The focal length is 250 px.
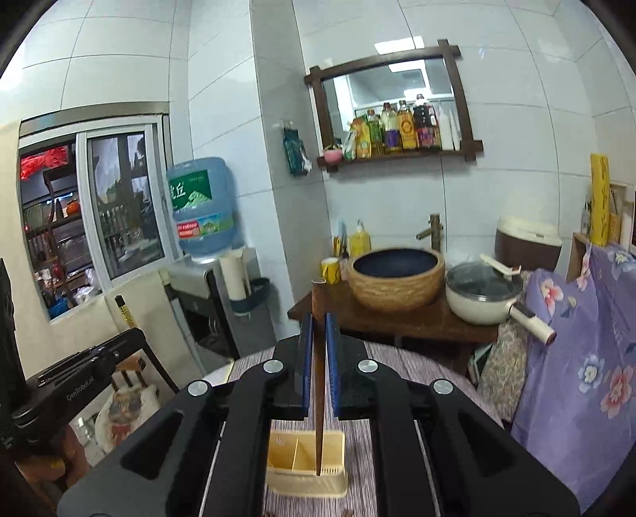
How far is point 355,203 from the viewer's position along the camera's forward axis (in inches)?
46.12

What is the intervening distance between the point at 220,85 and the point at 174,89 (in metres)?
0.317

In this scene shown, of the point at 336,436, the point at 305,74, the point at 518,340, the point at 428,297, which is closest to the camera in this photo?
the point at 336,436

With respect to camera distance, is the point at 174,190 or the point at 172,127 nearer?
the point at 174,190

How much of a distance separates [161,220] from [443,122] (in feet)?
4.279

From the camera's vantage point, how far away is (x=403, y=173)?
101.5 cm

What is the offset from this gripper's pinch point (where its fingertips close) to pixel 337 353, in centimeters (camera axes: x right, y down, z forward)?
(0.6, 0.1, -4.1)

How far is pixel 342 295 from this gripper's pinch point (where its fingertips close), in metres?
0.916

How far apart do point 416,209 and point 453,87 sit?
1.964 feet

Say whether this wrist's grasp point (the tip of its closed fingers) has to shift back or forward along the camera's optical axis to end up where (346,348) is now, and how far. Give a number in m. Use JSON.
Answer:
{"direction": "back", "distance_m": 0.036}

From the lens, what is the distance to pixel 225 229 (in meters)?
0.930

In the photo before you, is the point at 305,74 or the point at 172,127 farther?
the point at 305,74

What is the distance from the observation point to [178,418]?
5.2 cm

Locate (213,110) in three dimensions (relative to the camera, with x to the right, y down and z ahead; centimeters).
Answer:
(-48.4, -67.4, 90.6)

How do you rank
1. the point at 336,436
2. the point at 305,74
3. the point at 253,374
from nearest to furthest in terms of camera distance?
the point at 253,374 < the point at 336,436 < the point at 305,74

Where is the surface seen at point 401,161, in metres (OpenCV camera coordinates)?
(0.371, -0.429, 1.000)

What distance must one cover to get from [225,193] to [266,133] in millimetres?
293

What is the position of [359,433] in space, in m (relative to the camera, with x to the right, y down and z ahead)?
(0.085, 0.362, 0.402)

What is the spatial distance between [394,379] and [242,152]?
1.008m

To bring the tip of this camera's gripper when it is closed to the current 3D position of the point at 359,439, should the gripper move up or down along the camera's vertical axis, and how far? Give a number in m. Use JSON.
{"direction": "down", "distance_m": 0.331}

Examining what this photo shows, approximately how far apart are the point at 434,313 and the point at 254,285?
27.34 inches

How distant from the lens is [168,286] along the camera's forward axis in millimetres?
980

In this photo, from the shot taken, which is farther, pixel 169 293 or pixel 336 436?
pixel 169 293

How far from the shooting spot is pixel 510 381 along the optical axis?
53.7 cm

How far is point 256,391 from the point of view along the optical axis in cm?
6.6

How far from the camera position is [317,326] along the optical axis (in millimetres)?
126

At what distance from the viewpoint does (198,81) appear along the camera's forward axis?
2.942ft
